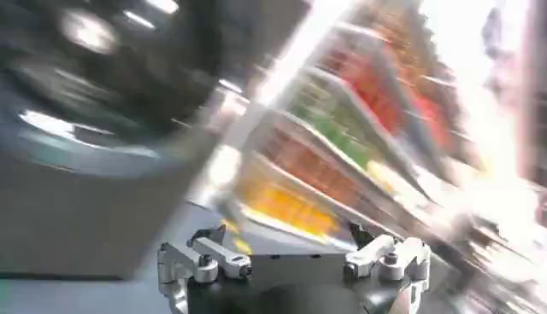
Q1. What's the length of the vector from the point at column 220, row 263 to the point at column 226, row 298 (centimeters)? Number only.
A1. 2.0

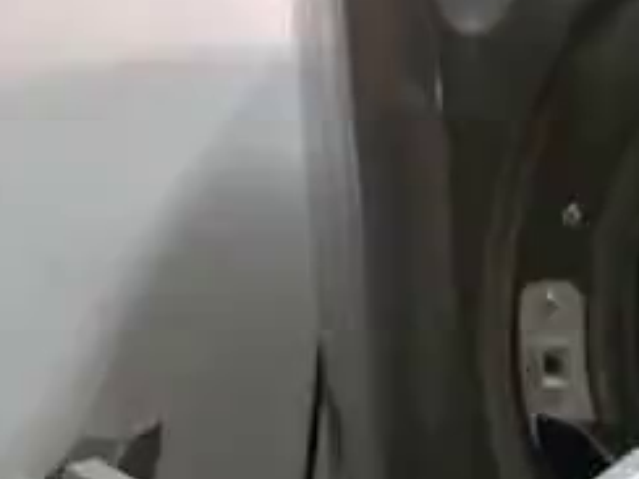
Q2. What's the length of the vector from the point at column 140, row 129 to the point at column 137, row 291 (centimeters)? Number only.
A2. 22.7

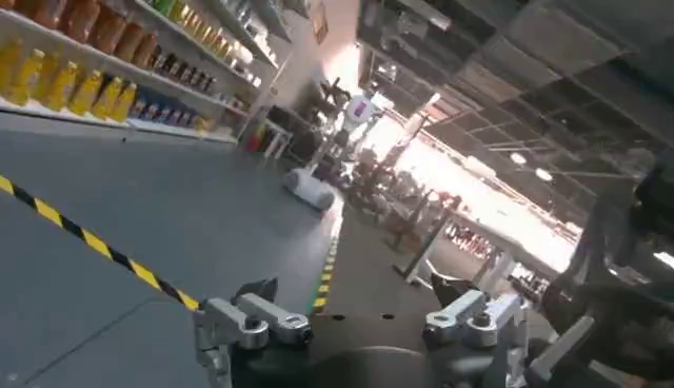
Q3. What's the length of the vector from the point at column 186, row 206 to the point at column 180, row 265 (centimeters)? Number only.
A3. 56.5

